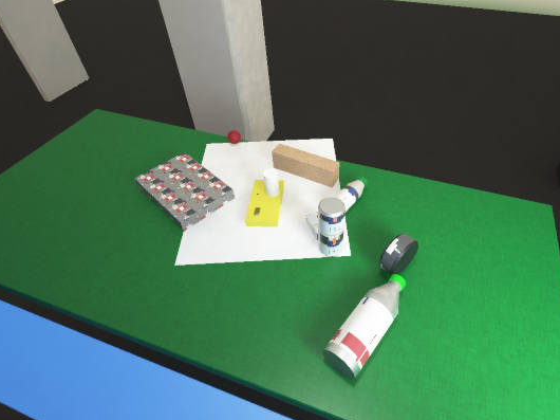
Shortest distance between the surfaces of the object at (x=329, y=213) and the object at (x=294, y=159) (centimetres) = 16.1
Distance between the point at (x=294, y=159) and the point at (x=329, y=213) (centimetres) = 28.0
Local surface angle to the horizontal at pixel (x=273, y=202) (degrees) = 1
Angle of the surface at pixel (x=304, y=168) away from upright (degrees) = 1
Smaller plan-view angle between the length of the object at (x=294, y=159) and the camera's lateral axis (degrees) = 31
